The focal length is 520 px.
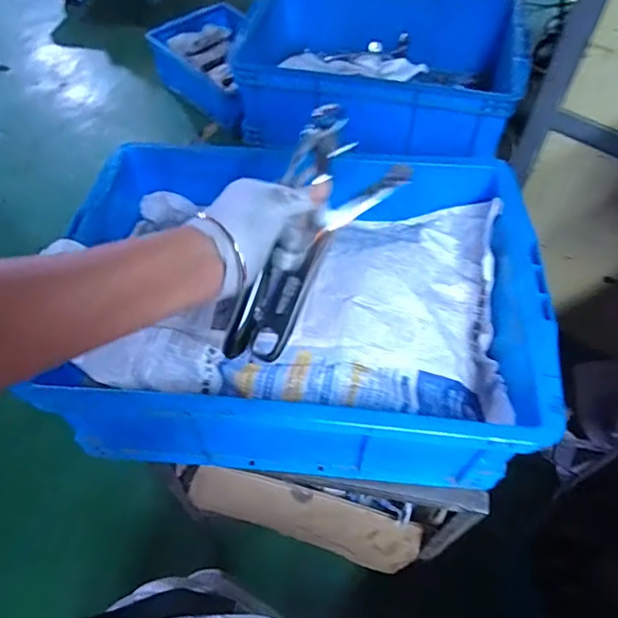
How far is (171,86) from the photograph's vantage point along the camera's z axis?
176.3cm

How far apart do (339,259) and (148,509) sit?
2.266 ft

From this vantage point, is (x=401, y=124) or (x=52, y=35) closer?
(x=401, y=124)

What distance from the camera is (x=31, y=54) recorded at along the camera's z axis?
6.626 ft

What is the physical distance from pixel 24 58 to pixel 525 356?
7.375ft

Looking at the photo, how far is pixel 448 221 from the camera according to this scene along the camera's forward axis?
0.67 meters

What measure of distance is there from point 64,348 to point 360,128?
0.72 meters

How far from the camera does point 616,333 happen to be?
1082mm

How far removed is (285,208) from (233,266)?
0.200ft

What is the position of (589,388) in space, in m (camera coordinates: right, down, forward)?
(0.609, 0.172, 1.132)

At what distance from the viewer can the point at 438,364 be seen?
574mm

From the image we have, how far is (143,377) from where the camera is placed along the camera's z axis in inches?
21.09

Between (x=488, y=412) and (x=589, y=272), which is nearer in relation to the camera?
(x=488, y=412)

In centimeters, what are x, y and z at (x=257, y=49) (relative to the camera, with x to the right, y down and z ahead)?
(-10.0, -50.4, 101.4)

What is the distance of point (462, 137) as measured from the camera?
87.5 cm

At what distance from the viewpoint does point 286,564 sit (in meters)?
0.99

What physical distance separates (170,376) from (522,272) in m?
0.39

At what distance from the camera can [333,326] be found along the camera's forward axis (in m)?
0.57

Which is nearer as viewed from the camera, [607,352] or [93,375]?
[93,375]

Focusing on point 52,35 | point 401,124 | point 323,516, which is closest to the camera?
point 323,516

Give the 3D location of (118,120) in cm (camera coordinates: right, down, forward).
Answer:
(-69.1, -68.5, 189.1)

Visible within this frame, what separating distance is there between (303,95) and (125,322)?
0.69 meters

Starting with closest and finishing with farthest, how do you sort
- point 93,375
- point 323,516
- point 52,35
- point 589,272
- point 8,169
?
point 93,375, point 323,516, point 589,272, point 8,169, point 52,35
